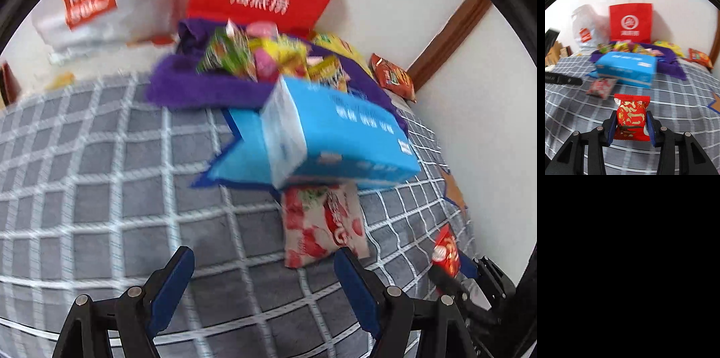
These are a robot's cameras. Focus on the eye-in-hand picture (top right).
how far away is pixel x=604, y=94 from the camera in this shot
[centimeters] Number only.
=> 18.3
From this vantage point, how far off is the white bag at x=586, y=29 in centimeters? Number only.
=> 34.2
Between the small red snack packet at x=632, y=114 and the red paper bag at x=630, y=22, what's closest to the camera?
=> small red snack packet
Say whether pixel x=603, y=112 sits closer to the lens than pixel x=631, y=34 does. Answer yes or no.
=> Yes.
